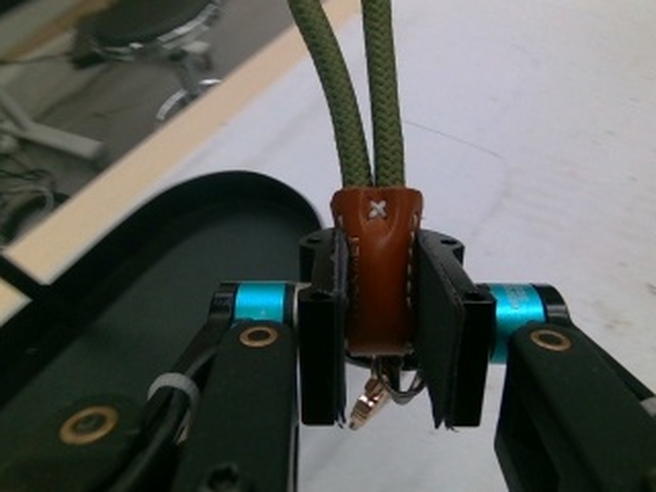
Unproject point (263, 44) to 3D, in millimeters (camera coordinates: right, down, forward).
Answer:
(-258, -811, 1785)

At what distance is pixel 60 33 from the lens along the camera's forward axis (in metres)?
2.178

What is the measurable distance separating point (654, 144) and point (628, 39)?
0.421 feet

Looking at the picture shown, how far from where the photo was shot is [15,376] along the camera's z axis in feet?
0.913

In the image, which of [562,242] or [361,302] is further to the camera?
[562,242]

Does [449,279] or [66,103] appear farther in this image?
[66,103]

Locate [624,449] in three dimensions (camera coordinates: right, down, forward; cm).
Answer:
(3.2, 2.2, 4.8)

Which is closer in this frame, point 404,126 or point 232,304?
point 232,304

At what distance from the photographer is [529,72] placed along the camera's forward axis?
364 mm

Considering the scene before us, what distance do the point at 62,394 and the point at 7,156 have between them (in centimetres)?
176.8

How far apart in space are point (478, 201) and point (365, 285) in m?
0.233

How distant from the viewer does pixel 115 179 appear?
0.416m

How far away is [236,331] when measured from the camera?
0.070 m

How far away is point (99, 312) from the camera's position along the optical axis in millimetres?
298

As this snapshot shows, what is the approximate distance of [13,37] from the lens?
1445mm

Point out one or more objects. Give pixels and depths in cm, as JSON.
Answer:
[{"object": "lanyard", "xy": [372, 93], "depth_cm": 8.9}]

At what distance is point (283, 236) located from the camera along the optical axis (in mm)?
307

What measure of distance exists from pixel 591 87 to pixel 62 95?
207.4 centimetres
